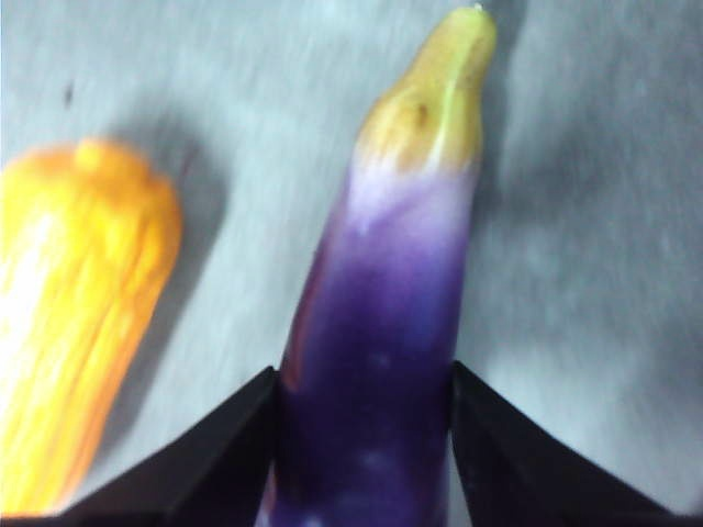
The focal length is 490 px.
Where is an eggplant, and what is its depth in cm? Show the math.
Position in the image: (386, 329)
Edges: (313, 260), (463, 276)
Size in the image = sqrt((463 - 313)^2 + (276 - 260)^2) = 151 px
Physical size: about 3.2 cm
Distance = focal length * physical size / size in the image = 490 * 3.2 / 151 = 10.4 cm
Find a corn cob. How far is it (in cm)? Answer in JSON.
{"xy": [77, 306], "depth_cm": 12.3}
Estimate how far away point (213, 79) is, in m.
0.139
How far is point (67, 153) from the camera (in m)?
0.122
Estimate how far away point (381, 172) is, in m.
0.099
